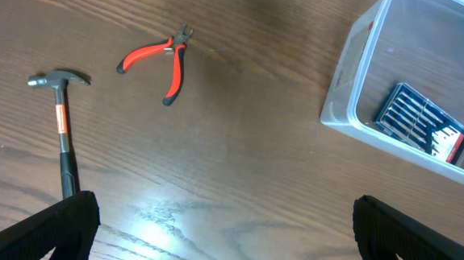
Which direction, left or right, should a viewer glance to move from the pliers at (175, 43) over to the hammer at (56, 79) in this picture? Left
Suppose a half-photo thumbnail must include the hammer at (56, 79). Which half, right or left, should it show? Left
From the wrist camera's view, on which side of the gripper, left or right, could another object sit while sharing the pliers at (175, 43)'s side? Left
